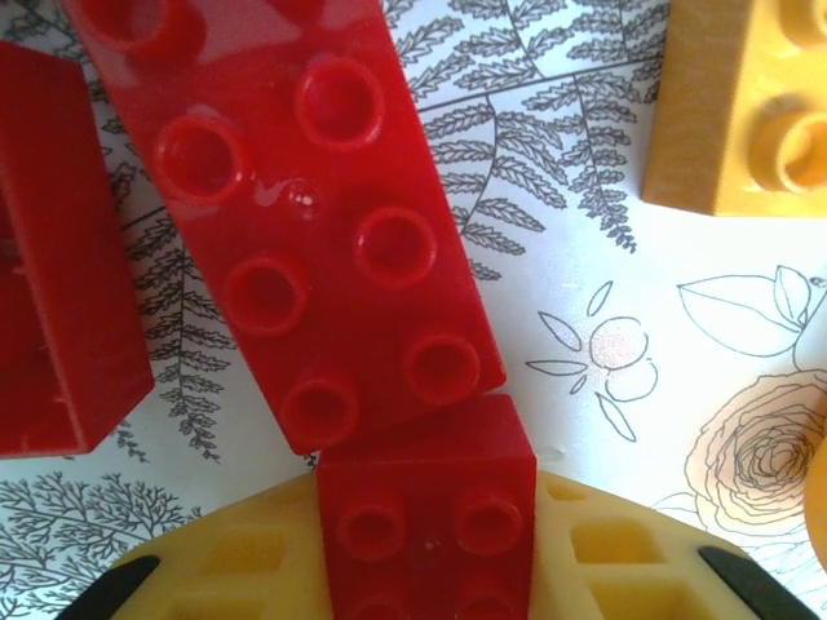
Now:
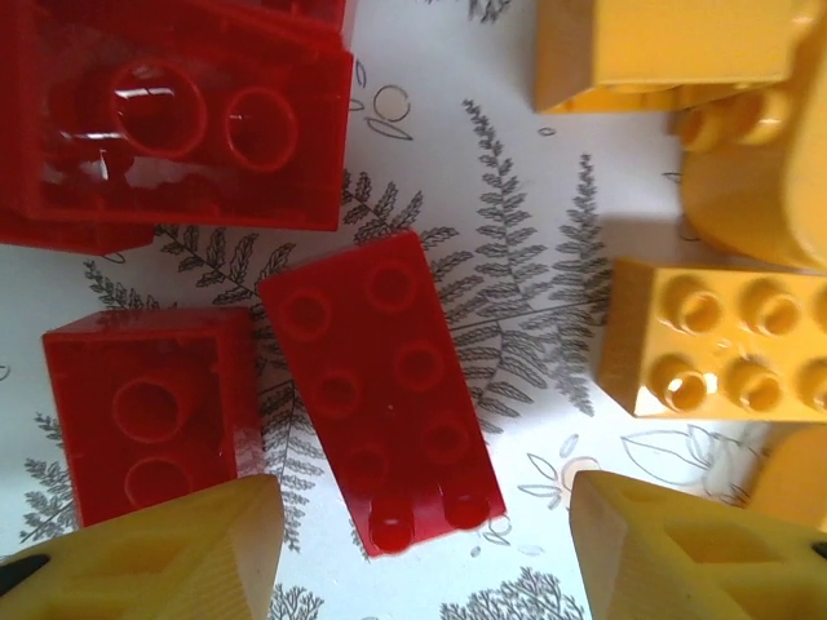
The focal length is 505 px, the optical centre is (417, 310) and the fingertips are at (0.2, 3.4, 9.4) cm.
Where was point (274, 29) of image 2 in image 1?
out of view
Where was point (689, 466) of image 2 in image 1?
[773, 329]
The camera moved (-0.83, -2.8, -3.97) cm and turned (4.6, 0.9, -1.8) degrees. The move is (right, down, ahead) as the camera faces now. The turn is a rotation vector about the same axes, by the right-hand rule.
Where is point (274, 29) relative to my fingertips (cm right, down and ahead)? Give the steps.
Same point in image 1: out of view, so can't triangulate
Depth ≈ 7.7 cm
Right of the camera = (x - centre x) * depth / focal length = (274 - 417) * 7.7 / 505 = -2.2 cm
Down from the camera = (y - centre y) * depth / focal length = (29 - 310) * 7.7 / 505 = -4.3 cm
Offset = (right, down, depth) - fingertips = (-2.2, -4.3, 7.7) - (0.2, 3.4, 9.4) = (-2.4, -7.7, -1.7) cm
Between the fingers? no
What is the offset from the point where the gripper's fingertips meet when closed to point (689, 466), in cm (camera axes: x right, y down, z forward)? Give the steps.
Same point in image 1: (773, 329)
Lens distortion: small
With the camera's turn undone = (773, 329) rotated by (-4.6, -0.9, 1.8) degrees = (762, 380)
Parallax in y = 380 - 466 = -86 px
Pixels from centre = 380 - 310 = 70 px
Depth = (focal length * move down - pixels from centre * move ahead) / parallax = (505 * (-2.8) - 70 * (-3.97)) / (-86) = (-1414 - (-277.9)) / (-86) = -1136.1 / (-86) = 13.2 cm
Right of the camera = (x - centre x) * depth / focal length = (689 - 417) * 13.2 / 505 = 7.1 cm
Down from the camera = (y - centre y) * depth / focal length = (466 - 310) * 13.2 / 505 = 4.1 cm
Offset = (right, down, depth) - fingertips = (7.1, 4.1, 13.2) - (0.2, 3.4, 9.4) = (6.9, 0.7, 3.8) cm
Between the fingers? no
